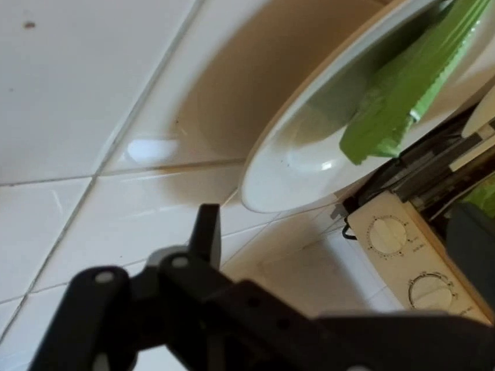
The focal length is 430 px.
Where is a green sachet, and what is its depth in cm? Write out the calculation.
Position in the image: (408, 81)
Opposite edges: (395, 57), (441, 87)
Size in pixels = sqrt((441 - 395)^2 + (87 - 57)^2) = 55 px
Physical size ≈ 2.4 cm
Depth = focal length * physical size / size in pixels = 430 * 2.4 / 55 = 18.8 cm
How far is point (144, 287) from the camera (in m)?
0.112
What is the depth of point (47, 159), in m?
0.153
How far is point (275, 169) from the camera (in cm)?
23.9
